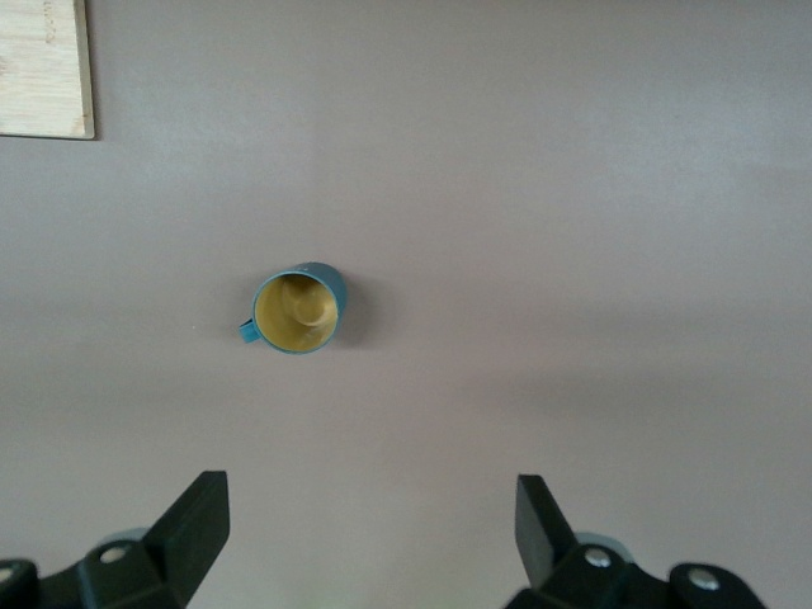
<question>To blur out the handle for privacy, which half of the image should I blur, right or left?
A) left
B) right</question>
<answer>A) left</answer>
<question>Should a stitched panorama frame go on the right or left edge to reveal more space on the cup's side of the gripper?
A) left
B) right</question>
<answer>A) left</answer>
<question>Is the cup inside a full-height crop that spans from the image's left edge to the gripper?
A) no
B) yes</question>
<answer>B) yes</answer>
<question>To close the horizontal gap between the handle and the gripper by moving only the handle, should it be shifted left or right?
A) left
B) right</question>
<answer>B) right</answer>
